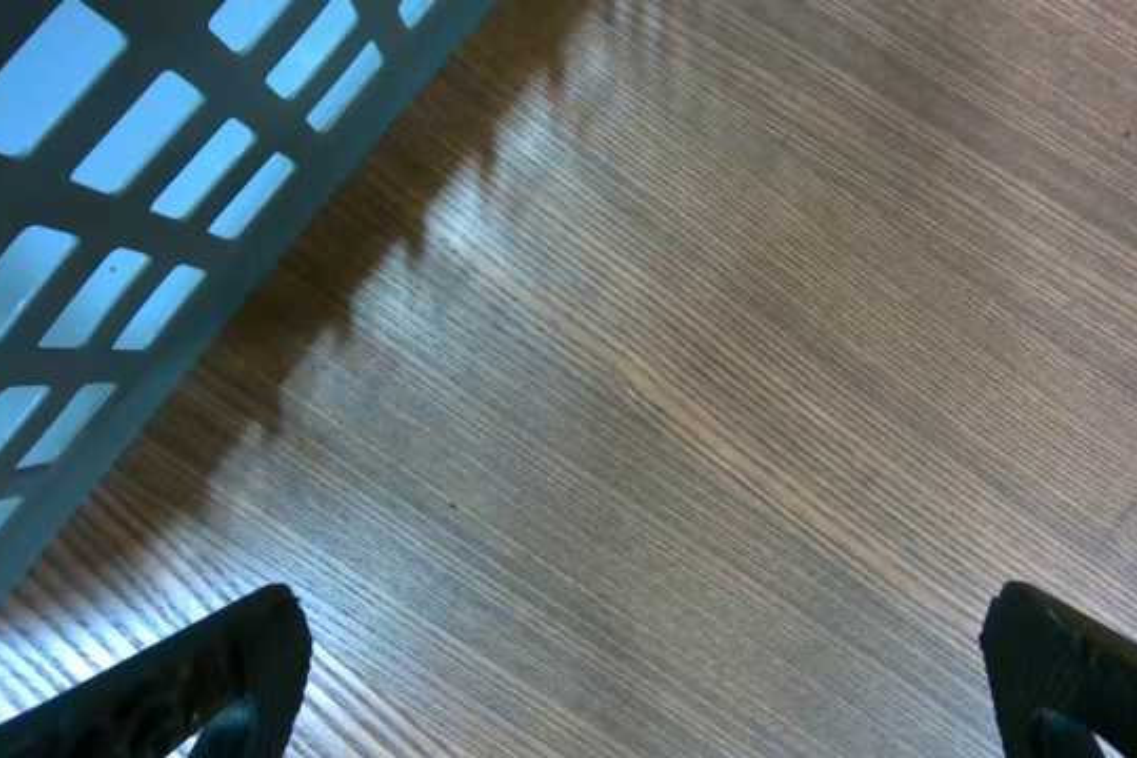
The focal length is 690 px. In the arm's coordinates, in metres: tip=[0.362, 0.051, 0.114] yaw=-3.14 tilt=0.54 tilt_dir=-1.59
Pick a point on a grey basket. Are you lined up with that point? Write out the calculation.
Grey basket: pixel (182, 116)
Spot straight below the gripper: (643, 520)
Offset right in the picture ≈ -0.095 m
Offset up in the picture ≈ 0.089 m
Picture right, in the arm's axes = (cos(yaw), sin(yaw)) = (cos(-3.14), sin(-3.14)) = (-1.000, -0.002)
Picture up, in the arm's axes = (-sin(yaw), cos(yaw)) = (0.002, -1.000)
Move = offset right · picture right + offset up · picture up = -0.095 · (-1.000, -0.002) + 0.089 · (0.002, -1.000) = (0.095, -0.089) m
New position = tip + move = (0.362, 0.051) + (0.095, -0.089) = (0.457, -0.038) m
Length of the move = √(0.095² + (-0.089)²) = 0.130 m
Lined up (within 0.02 m)? 0.130 ≥ 0.02, so no
